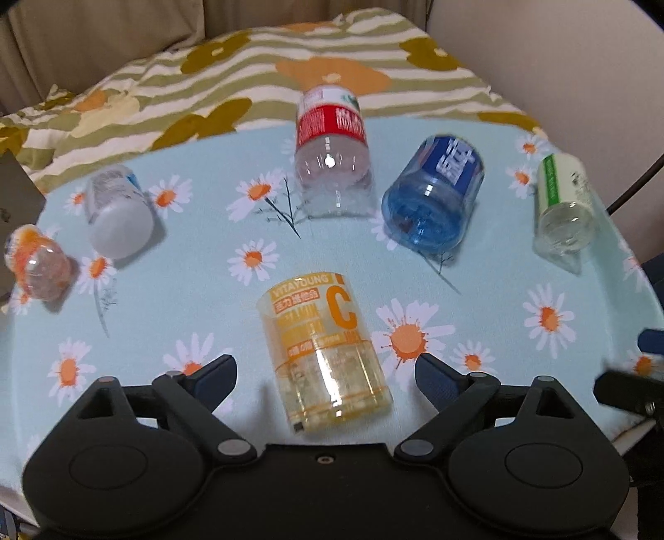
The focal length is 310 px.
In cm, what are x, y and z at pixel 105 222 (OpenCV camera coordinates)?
(-17.8, -5.4, 20.0)

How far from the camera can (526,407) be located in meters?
0.072

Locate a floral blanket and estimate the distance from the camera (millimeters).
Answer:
(291, 75), 639 millimeters

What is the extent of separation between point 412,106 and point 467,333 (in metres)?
0.597

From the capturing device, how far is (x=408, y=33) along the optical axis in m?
0.784

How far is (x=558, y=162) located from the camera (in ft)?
0.750

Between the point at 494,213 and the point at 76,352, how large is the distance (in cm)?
41.0

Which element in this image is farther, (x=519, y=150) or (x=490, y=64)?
(x=490, y=64)

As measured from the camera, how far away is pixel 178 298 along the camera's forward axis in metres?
0.227

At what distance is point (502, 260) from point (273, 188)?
21.7 centimetres

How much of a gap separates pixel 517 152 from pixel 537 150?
3.8 centimetres

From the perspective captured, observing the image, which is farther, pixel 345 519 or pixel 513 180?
pixel 513 180

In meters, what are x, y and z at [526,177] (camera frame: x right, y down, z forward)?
(0.233, -0.128, 0.288)

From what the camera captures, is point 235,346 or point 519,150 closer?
point 235,346

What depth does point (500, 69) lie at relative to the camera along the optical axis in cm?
71.5

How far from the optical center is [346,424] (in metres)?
0.189

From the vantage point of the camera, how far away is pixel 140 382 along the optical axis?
0.198 meters

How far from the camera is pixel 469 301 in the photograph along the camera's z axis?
0.226 metres
